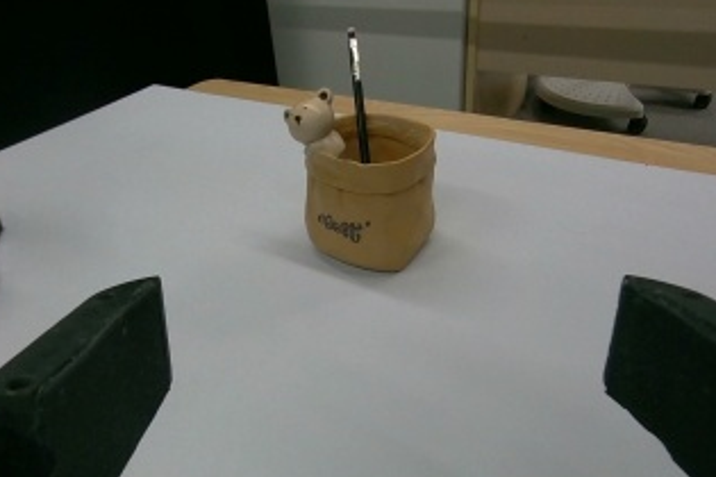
### What width must the gripper clear to close on the cup at pixel 369,198?
A: 2.9 inches B: 2.0 inches C: 1.4 inches
A

### Along the viewing direction, how far away is the cup at pixel 369,198?
A: 11.0 inches B: 45.7 inches C: 22.4 inches
A

